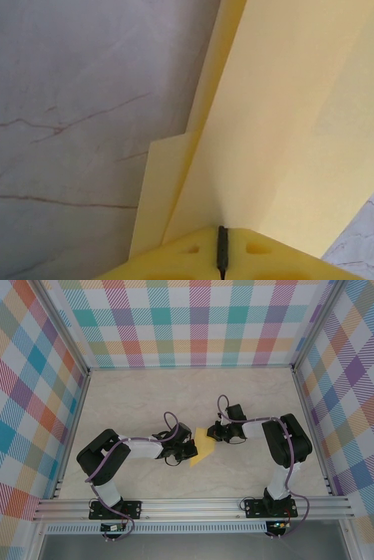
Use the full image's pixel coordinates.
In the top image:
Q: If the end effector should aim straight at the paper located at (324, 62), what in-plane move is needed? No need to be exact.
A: right 3cm; up 4cm
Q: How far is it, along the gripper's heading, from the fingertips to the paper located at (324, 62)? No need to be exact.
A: 2cm
